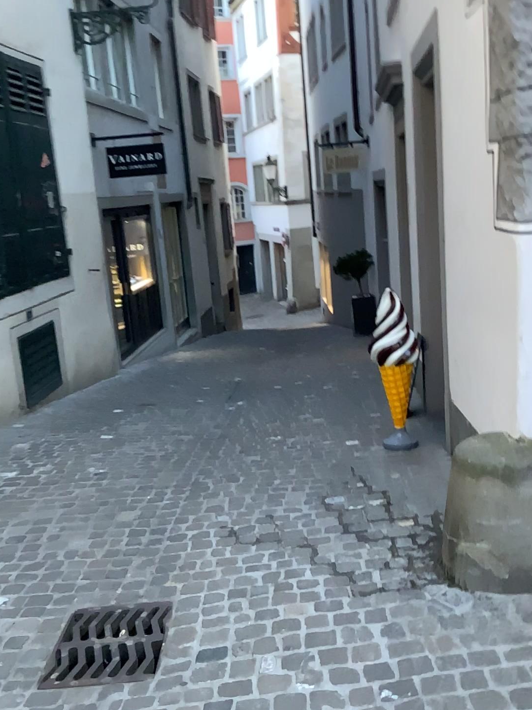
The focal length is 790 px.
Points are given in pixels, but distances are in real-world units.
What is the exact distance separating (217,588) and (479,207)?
5.97 ft

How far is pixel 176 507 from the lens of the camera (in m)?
3.83

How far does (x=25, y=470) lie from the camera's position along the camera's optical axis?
4676 mm

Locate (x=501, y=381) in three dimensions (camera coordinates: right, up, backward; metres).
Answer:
(0.84, -0.09, -2.80)

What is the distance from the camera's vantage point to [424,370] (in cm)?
478

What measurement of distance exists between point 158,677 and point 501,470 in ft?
4.18

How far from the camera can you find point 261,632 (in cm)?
257

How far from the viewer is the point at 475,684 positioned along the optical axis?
2.10 m

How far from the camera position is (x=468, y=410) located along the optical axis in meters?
3.70

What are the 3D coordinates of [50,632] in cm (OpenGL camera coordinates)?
(-75, -96, -277)

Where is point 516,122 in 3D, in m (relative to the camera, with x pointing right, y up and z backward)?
(0.82, 0.76, -2.56)

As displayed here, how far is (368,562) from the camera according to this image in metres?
2.96

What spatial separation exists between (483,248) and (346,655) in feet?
5.46

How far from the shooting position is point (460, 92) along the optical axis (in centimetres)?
310

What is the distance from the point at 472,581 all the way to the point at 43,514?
219 cm

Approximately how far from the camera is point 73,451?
4982 millimetres
